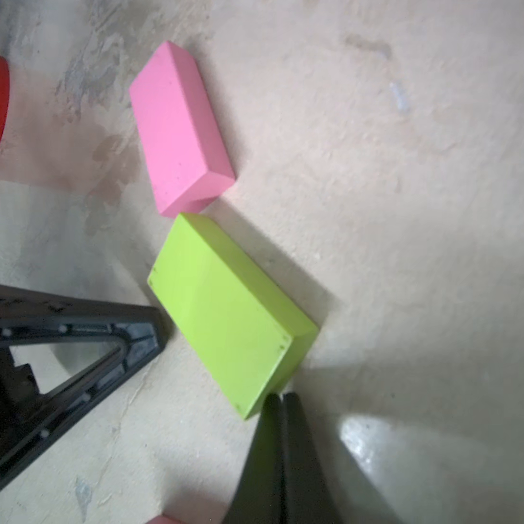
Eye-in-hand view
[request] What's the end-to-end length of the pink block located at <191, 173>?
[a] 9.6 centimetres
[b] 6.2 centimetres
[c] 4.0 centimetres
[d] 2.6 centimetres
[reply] [b] 6.2 centimetres
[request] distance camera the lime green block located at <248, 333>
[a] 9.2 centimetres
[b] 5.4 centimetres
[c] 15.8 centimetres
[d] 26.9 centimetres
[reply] [a] 9.2 centimetres
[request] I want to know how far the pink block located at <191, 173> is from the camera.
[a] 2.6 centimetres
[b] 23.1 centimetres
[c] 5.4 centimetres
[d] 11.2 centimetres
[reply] [d] 11.2 centimetres
